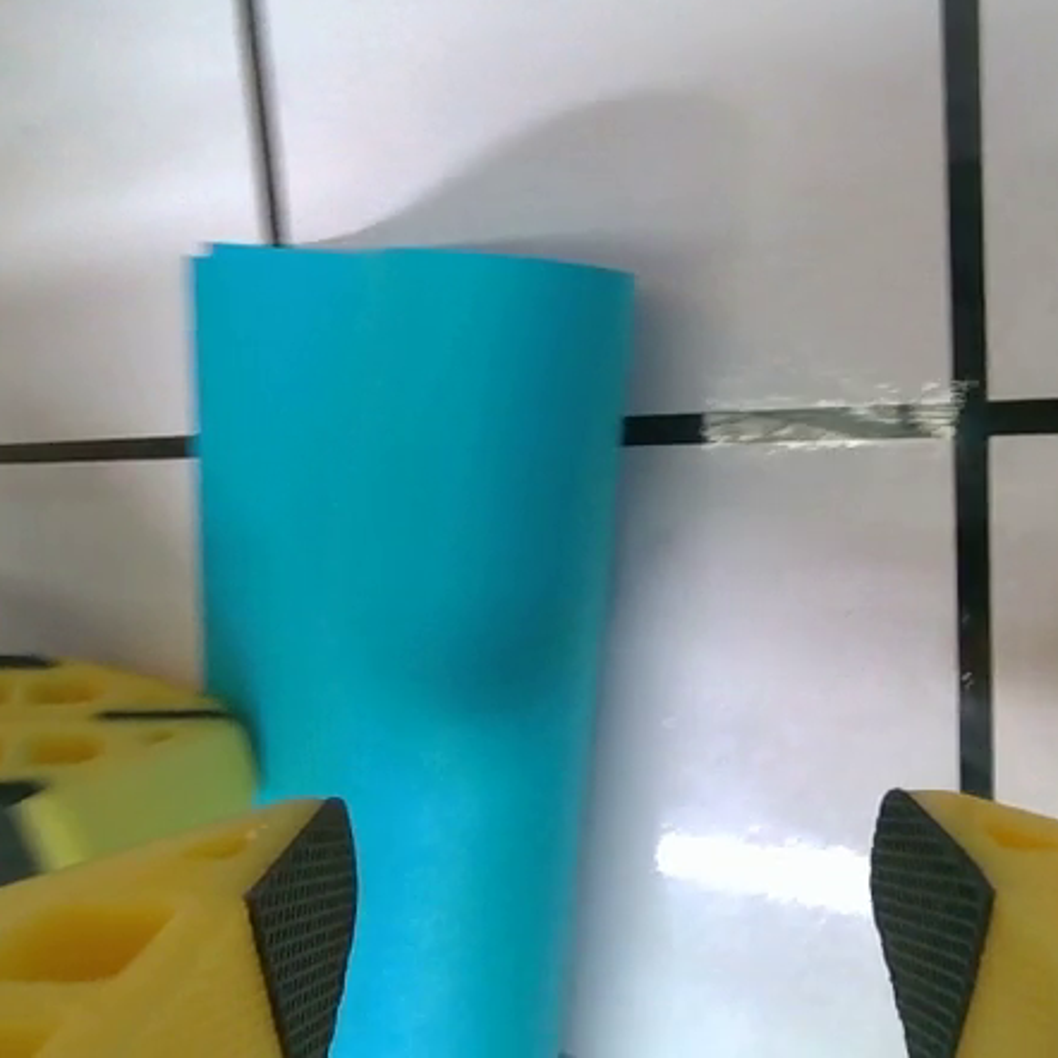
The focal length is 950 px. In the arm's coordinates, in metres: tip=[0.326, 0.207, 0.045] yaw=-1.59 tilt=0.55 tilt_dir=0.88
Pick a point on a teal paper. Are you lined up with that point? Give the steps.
Teal paper: at (470, 578)
Going straight down, the gripper lands at: (735, 717)
Gap right in the picture ≈ -0.029 m
Gap up in the picture ≈ 0.020 m
Picture right, in the arm's axes = (cos(yaw), sin(yaw)) = (cos(-1.59), sin(-1.59)) = (-0.019, -1.000)
Picture up, in the arm's axes = (-sin(yaw), cos(yaw)) = (1.000, -0.019)
Move = gap right × picture right + gap up × picture up = -0.029 × (-0.019, -1.000) + 0.020 × (1.000, -0.019) = (0.021, 0.029) m
Target = tip + move = (0.326, 0.207) + (0.021, 0.029) = (0.347, 0.236) m
Length of the move = √(0.021² + 0.029²) = 0.036 m
Lined up (within 0.02 m)? 0.036 ≥ 0.02, so no
